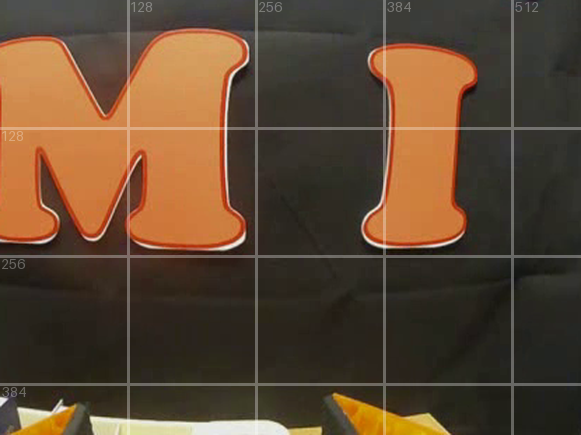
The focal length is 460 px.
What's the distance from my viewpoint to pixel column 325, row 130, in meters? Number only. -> 0.532
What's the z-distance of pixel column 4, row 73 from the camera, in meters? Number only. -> 0.471
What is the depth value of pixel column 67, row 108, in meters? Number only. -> 0.487
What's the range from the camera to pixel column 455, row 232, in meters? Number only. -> 0.585
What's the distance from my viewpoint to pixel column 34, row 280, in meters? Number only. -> 0.535
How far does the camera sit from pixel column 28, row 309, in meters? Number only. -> 0.547
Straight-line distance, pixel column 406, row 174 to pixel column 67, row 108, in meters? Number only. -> 0.432
